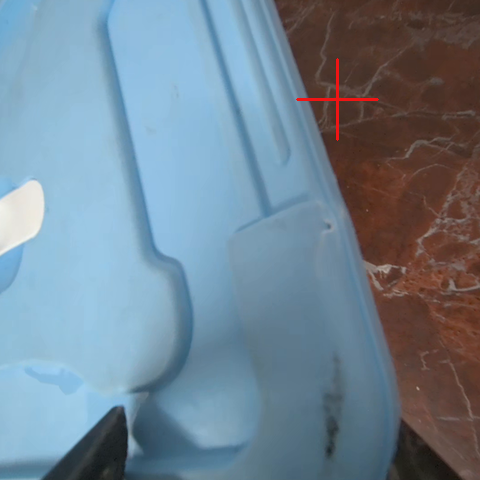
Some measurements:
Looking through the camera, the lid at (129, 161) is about 116 mm away.
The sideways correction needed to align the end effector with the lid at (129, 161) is 43 mm to the left.
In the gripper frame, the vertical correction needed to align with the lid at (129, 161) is 62 mm up.
